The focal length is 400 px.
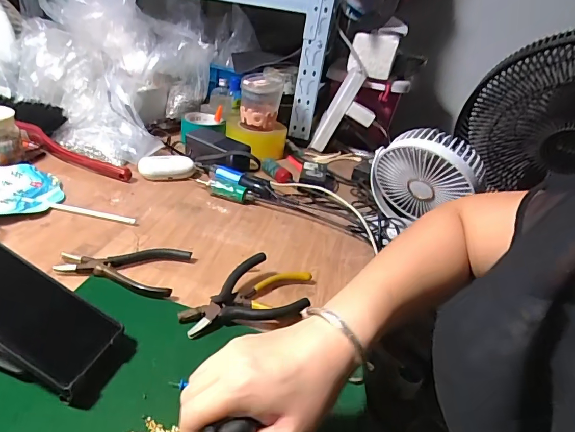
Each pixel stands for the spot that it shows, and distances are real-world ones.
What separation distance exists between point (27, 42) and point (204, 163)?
43.3 cm

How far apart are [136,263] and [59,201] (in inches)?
7.34

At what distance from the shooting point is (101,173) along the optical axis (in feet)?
2.090

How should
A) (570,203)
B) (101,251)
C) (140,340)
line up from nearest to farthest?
1. (570,203)
2. (140,340)
3. (101,251)

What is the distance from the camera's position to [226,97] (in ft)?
2.927

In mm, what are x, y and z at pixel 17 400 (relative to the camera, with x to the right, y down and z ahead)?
(-213, 146, 300)

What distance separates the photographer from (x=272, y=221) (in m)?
0.609

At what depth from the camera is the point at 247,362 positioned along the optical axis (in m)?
0.236

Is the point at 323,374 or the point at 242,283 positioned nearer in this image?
the point at 323,374

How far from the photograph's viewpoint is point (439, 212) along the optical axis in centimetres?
37.6

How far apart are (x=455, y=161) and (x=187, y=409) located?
1.466 feet

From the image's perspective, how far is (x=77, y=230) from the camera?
0.504m

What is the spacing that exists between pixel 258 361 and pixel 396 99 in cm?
82.9

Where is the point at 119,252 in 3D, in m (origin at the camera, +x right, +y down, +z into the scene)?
(-0.205, 0.045, 0.475)

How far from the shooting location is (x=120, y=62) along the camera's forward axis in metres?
0.827

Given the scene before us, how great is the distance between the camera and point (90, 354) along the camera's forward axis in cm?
32.2

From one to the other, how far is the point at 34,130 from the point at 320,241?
51.7 cm

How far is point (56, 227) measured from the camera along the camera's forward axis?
0.503 metres

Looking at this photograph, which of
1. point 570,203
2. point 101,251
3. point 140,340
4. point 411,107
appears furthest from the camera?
point 411,107

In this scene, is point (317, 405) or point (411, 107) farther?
point (411, 107)

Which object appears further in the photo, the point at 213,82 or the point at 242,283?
the point at 213,82

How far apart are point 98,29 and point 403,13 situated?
0.693 meters

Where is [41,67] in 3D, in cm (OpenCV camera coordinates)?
(-46.5, -28.1, 72.2)
